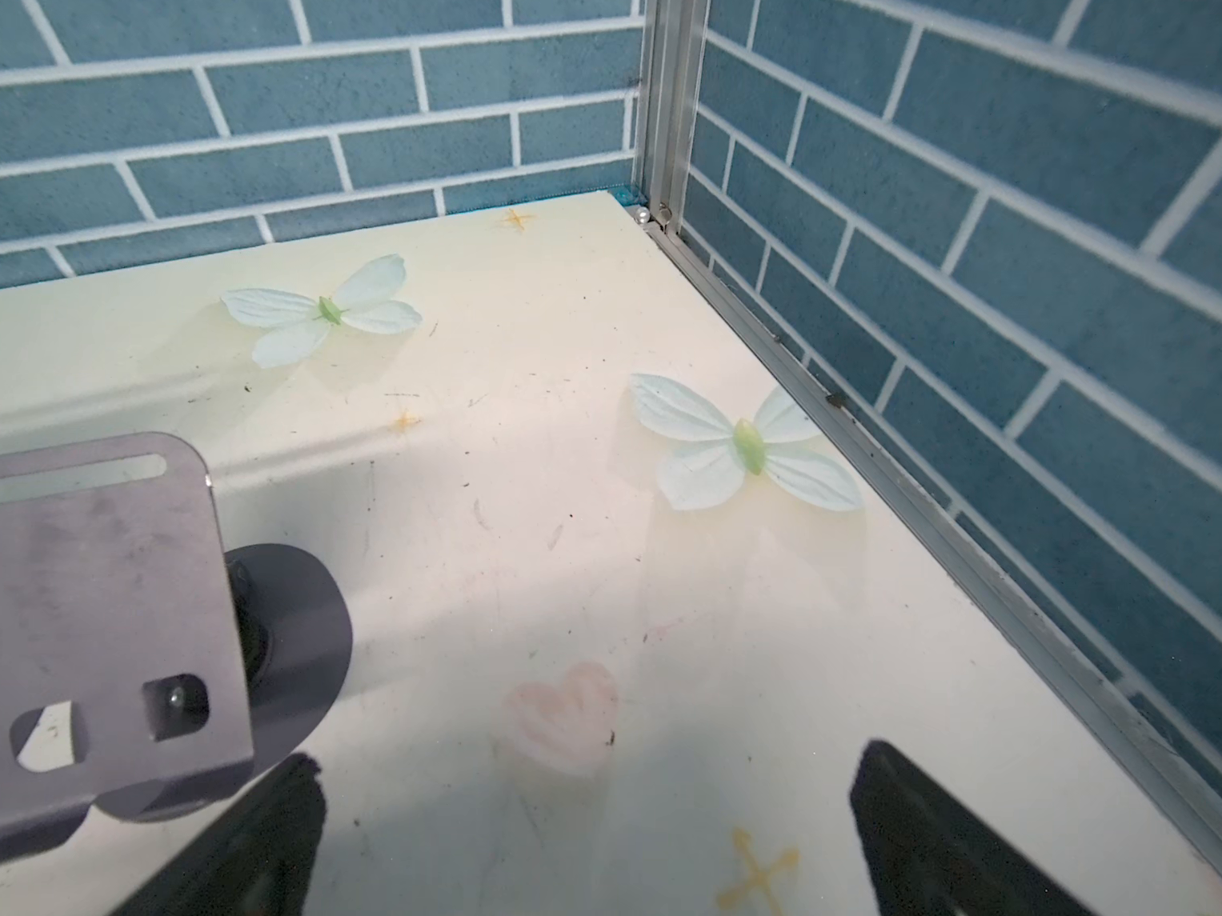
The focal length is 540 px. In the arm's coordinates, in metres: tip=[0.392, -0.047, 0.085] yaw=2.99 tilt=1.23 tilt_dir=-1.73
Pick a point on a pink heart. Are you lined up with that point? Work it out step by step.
Pink heart: pixel (559, 717)
Where the gripper would land, going straight down: (575, 863)
Error right in the picture ≈ -0.005 m
Error up in the picture ≈ 0.037 m
Picture right, in the arm's axes = (cos(yaw), sin(yaw)) = (cos(2.99), sin(2.99)) = (-0.989, 0.151)
Picture up, in the arm's axes = (-sin(yaw), cos(yaw)) = (-0.151, -0.989)
Move = error right × picture right + error up × picture up = -0.005 × (-0.989, 0.151) + 0.037 × (-0.151, -0.989) = (-0.001, -0.037) m
Target = tip + move = (0.392, -0.047) + (-0.001, -0.037) = (0.391, -0.084) m
Distance to move = √((-0.001)² + (-0.037)²) = 0.037 m
Lined up (within 0.02 m)? 0.037 ≥ 0.02, so no
